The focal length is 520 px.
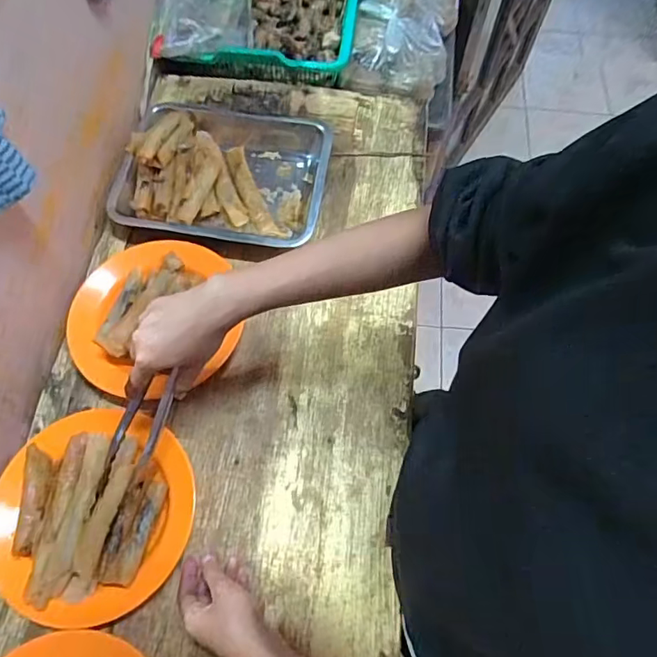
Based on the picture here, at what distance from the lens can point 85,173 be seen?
686 millimetres

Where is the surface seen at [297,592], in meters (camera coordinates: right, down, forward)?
(-0.032, 0.273, 0.541)

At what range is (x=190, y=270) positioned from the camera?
0.680m

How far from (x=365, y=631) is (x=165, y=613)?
203mm

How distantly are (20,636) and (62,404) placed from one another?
239mm

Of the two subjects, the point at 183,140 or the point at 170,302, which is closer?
the point at 170,302

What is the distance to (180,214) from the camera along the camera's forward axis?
0.718m

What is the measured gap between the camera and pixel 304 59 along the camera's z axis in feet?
2.724

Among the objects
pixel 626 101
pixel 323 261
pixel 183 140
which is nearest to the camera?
pixel 323 261

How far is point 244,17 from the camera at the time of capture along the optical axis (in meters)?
0.873

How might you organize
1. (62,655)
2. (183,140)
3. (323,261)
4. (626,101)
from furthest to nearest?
(626,101), (183,140), (62,655), (323,261)

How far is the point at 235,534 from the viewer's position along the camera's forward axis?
565mm

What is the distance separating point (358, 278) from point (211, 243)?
297mm

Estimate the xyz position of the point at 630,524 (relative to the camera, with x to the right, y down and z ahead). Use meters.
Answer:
(0.125, 0.081, 0.216)

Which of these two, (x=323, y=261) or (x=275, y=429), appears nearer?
(x=323, y=261)

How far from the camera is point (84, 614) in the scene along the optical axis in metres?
0.509

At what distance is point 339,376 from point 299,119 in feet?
1.234

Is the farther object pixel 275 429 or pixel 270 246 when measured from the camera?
pixel 270 246

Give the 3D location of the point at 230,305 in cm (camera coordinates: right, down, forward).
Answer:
(-8.3, -2.0, 44.1)

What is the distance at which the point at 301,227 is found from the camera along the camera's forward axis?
0.729 metres

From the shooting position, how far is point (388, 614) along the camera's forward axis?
0.530 metres

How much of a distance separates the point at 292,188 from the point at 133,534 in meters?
0.488

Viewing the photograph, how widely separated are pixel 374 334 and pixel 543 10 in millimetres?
1510
